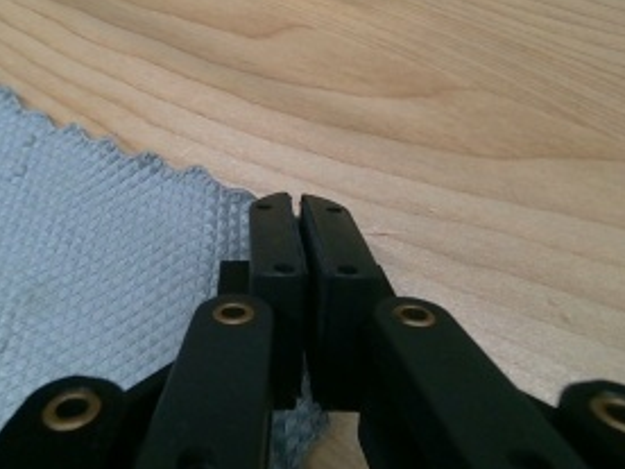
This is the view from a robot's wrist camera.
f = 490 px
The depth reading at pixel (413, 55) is 14.7 cm.
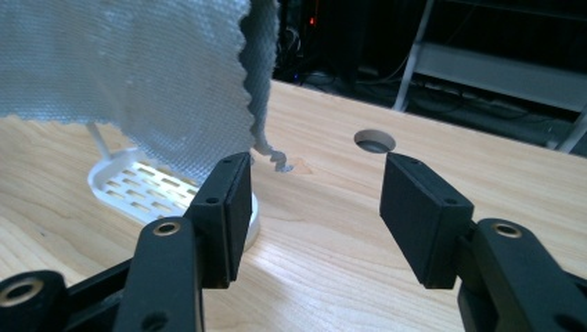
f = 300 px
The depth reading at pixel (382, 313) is 20.6 cm.
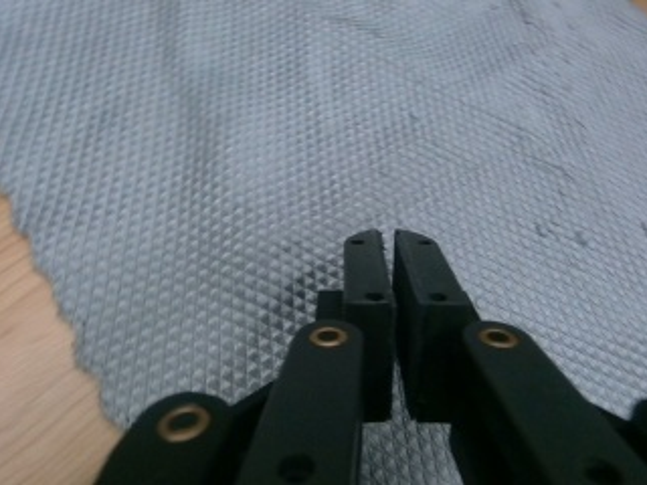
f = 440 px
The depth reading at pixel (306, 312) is 11.1 cm.
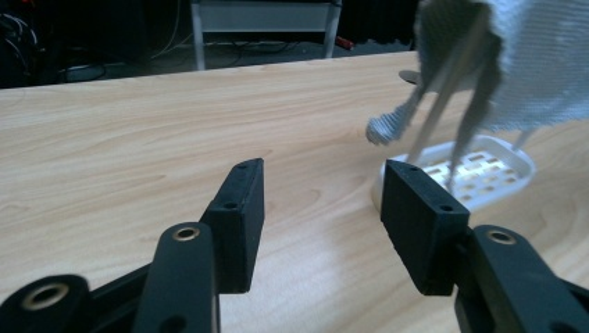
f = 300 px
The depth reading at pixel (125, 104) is 31.8 cm.
